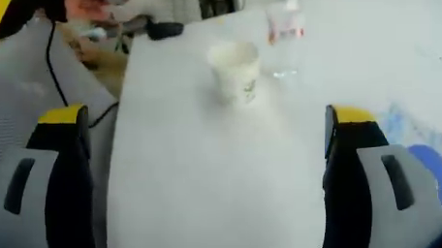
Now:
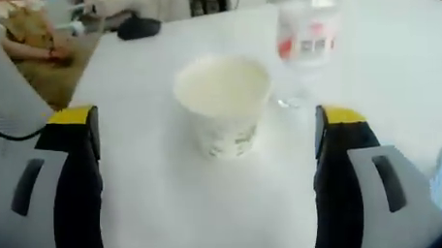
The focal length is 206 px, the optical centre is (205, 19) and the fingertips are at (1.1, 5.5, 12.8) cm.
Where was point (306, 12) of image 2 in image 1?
[283, 15]
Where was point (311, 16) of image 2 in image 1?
[286, 17]
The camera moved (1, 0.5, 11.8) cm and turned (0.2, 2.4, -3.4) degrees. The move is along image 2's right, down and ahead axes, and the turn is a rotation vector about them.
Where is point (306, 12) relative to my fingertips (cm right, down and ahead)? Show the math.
Match in image 1: (283, 15)
Lens distortion: too large to triangulate
Estimated depth ≈ 15.4 cm
Right of the camera ≈ 8.3 cm
Down from the camera ≈ -0.6 cm
Offset = (right, down, depth) − fingertips = (8.3, -0.6, 15.4) − (1.1, 5.5, 12.8) = (7.2, -6.1, 2.6) cm
Would closing now pinch that exact spot? no
